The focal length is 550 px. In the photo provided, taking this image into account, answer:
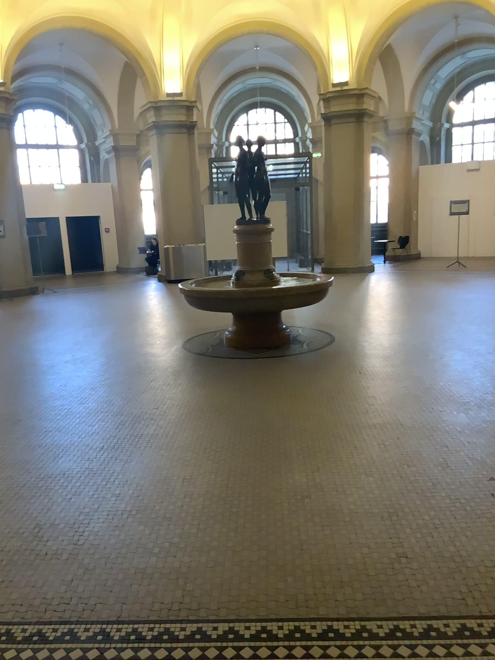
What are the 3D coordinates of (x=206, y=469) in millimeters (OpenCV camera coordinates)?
(-253, 922, 3443)

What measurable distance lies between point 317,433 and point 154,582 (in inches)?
72.7

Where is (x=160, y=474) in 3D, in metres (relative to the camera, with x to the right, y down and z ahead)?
(-0.54, 0.94, 3.39)

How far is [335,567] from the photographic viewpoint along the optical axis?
241cm

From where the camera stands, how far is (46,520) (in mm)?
2902

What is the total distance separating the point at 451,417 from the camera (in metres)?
4.07

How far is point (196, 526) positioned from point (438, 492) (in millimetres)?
1326

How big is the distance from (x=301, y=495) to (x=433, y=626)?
110 cm

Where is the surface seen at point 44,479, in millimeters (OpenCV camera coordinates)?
(-1252, 969, 3383)

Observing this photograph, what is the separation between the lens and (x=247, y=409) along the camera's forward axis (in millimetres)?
4484

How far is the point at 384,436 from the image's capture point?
381cm

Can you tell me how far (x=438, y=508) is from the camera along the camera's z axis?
2836 millimetres

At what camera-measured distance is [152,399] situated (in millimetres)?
4820

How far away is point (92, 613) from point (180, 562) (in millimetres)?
450

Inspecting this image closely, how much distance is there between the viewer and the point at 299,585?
2303mm

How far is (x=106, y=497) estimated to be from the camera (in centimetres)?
312
